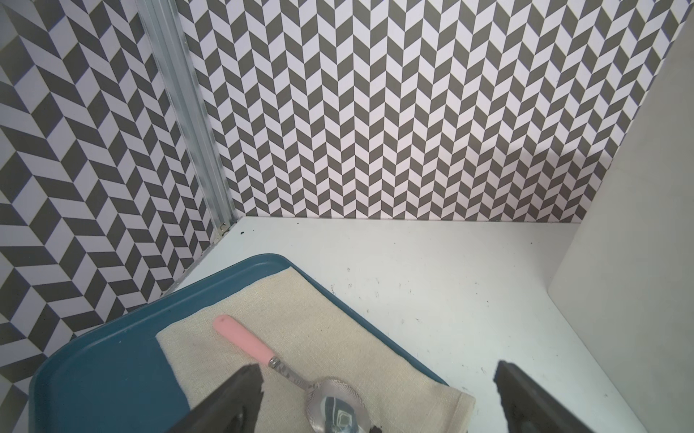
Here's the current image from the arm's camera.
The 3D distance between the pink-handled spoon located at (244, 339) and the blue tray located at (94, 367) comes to 13 cm.
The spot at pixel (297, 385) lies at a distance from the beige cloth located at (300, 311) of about 8 cm.
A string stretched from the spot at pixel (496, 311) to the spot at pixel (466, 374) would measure 9 cm.
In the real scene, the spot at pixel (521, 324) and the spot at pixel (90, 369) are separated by 43 cm, point to point.
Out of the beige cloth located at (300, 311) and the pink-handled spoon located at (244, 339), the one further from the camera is the beige cloth.
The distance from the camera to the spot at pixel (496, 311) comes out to 29 cm.
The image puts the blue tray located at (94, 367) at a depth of 22 cm.
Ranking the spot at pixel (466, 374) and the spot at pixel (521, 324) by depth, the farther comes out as the spot at pixel (521, 324).
